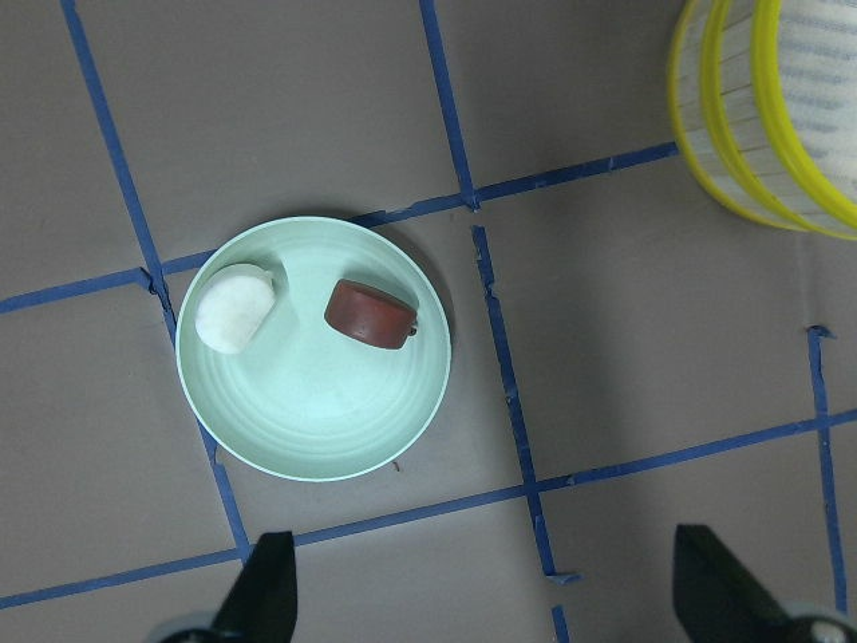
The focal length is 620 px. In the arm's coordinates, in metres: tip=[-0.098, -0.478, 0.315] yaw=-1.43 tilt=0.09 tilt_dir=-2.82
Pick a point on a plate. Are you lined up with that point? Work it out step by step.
Plate: pixel (316, 405)
Where the gripper would land: (442, 321)
Gap right in the image: about -0.099 m
Gap up in the image: about -0.070 m
Image right, in the arm's axes = (cos(yaw), sin(yaw)) = (cos(-1.43), sin(-1.43)) = (0.140, -0.990)
Image up, in the arm's axes = (-sin(yaw), cos(yaw)) = (0.990, 0.140)
Move = gap right * image right + gap up * image up = -0.099 * (0.140, -0.990) + (-0.070) * (0.990, 0.140) = (-0.083, 0.088) m
Target = tip + move = (-0.098, -0.478) + (-0.083, 0.088) = (-0.181, -0.390) m
Length of the move = sqrt((-0.083)^2 + 0.088^2) = 0.121 m
Lined up (within 0.02 m)? 0.121 >= 0.02, so no
